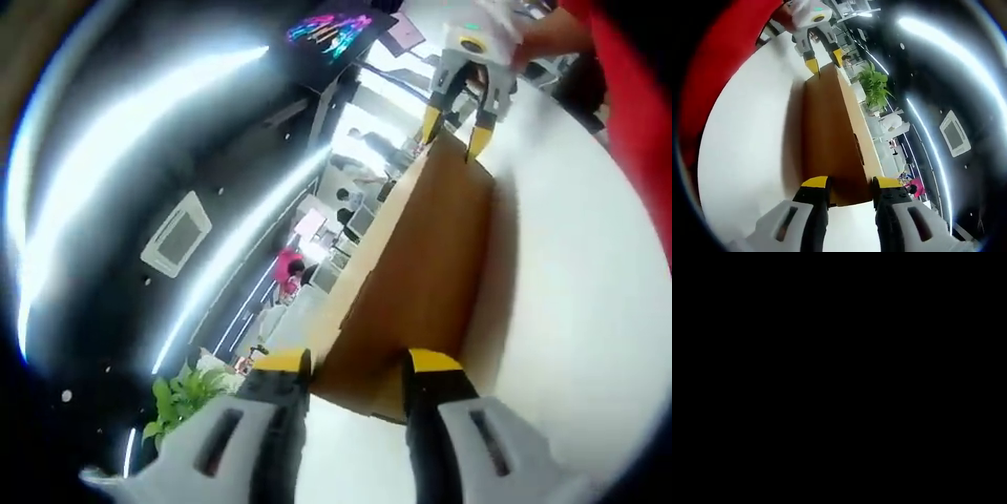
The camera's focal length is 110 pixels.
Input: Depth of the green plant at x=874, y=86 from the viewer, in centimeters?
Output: 72.9
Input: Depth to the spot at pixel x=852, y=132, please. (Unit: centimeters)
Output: 13.1
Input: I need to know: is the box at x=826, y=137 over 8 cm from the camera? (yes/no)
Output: yes
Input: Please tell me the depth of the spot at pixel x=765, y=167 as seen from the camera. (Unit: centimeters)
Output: 9.3
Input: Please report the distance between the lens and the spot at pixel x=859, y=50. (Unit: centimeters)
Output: 425.1
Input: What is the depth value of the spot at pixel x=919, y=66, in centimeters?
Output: 209.5
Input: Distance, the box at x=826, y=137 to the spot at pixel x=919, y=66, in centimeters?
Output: 316.0
